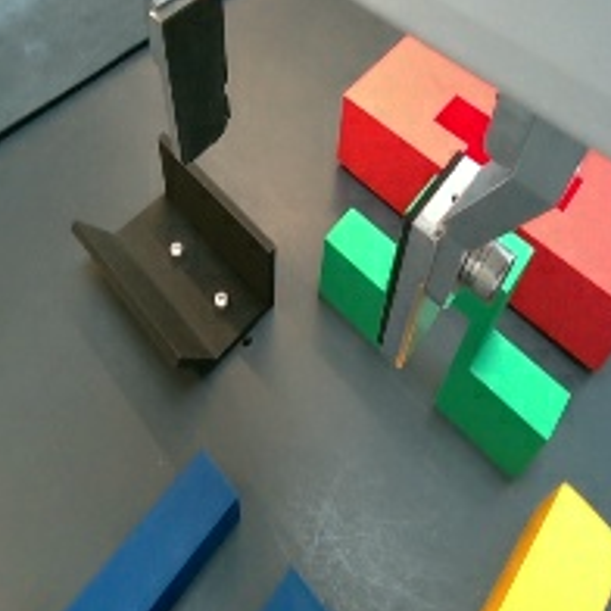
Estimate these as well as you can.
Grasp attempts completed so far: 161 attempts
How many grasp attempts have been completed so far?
So far, 161 grasp attempts have been completed.
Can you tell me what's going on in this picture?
Gripper fingers hang over a dark grey surface holding a black bracket and brightly coloured red, green, blue and yellow blocks.
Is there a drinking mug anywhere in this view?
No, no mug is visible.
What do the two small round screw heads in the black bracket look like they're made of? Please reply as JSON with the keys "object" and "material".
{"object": "screw heads", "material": "metal"}
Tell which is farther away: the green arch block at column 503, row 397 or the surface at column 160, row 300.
the surface at column 160, row 300
